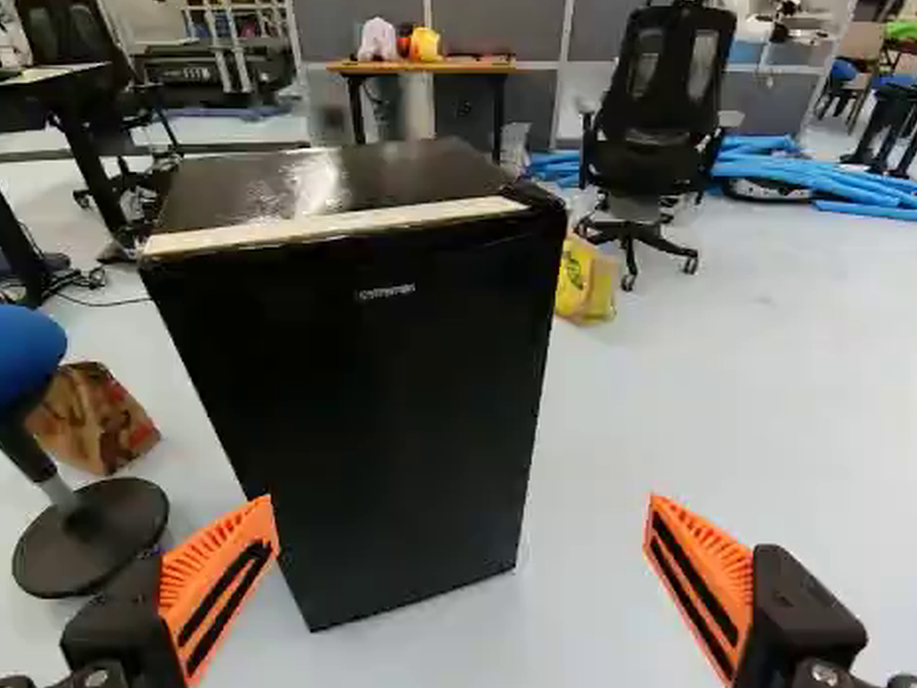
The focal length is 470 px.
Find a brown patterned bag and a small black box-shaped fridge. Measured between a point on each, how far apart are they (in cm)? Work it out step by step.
Brown patterned bag: pixel (93, 418), depth ≈ 115.3 cm
Small black box-shaped fridge: pixel (368, 376), depth ≈ 58.1 cm
Gap across the image ≈ 78.8 cm
Depth gap = 115.3 - 58.1 = 57.2 cm
Total distance = √(gap across the image² + depth gap²) = √(78.8² + 57.2²) = 97.4 cm
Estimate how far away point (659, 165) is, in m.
1.878
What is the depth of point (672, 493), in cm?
118.2
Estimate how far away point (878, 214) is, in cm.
263.9
